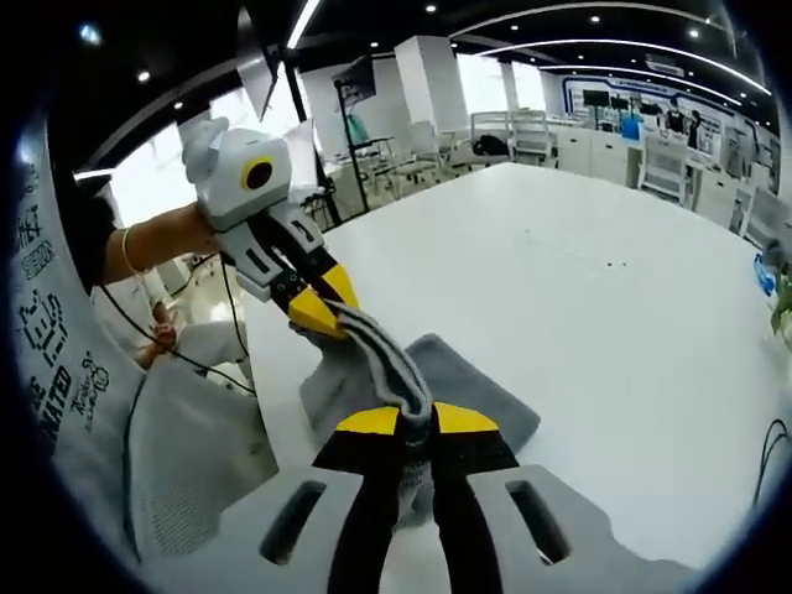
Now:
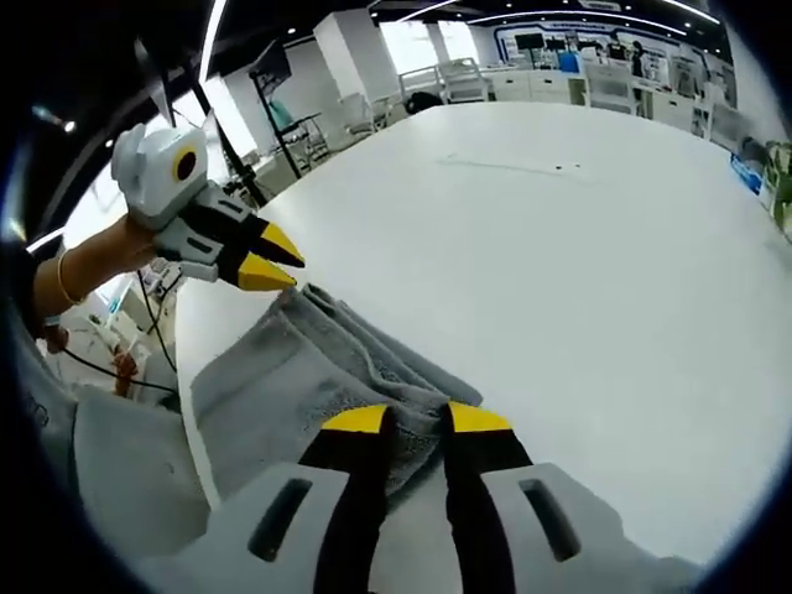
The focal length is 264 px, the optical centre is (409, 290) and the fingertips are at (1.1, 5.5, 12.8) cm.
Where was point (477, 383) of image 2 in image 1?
[535, 409]
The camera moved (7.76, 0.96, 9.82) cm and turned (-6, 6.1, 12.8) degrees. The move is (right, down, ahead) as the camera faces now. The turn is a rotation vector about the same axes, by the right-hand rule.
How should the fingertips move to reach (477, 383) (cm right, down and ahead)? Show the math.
Same point in image 1: (535, 409)
Lens distortion: too large to triangulate
Depth by eye ≈ 16.4 cm
Right of the camera ≈ 4.5 cm
Down from the camera ≈ 6.2 cm
From the fingertips = (right, down, depth) - fingertips = (4.5, 6.2, 16.4) - (1.1, 5.5, 12.8) = (3.4, 0.7, 3.6) cm
Would the fingertips close on that exact spot? no
